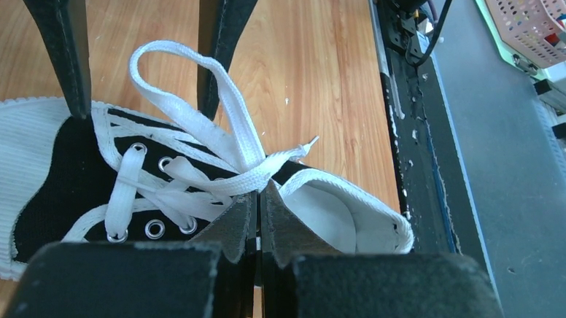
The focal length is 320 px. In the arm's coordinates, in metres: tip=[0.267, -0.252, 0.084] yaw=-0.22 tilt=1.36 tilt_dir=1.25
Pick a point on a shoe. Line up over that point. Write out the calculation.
Shoe: pixel (118, 177)
Where the gripper would land: (206, 218)
Offset right in the picture: about -0.060 m
Offset up in the picture: about 0.001 m
Picture right, in the arm's axes = (cos(yaw), sin(yaw)) = (cos(-0.22), sin(-0.22)) = (0.976, -0.218)
Picture up, in the arm's axes = (-sin(yaw), cos(yaw)) = (0.218, 0.976)
Move = offset right * picture right + offset up * picture up = -0.060 * (0.976, -0.218) + 0.001 * (0.218, 0.976) = (-0.058, 0.014) m
Goal = tip + move = (0.267, -0.252) + (-0.058, 0.014) = (0.209, -0.238) m
Length of the move = sqrt((-0.058)^2 + 0.014^2) = 0.060 m
Lined up before the move (within 0.02 m)? 0.060 >= 0.02, so no
